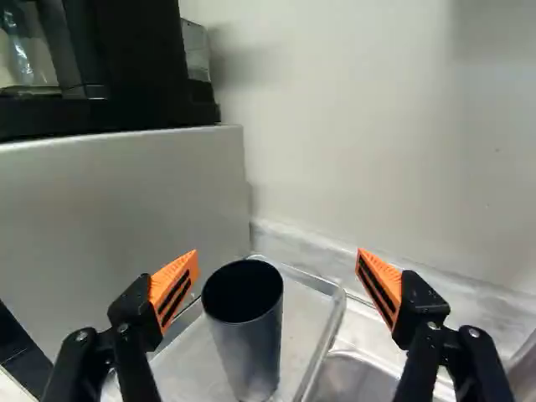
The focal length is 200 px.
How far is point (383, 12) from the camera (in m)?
0.270
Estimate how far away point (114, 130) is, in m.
0.230
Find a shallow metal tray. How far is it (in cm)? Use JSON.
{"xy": [306, 314], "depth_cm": 37.6}
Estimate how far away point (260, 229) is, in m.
0.505
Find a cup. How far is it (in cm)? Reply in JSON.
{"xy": [244, 339], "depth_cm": 19.4}
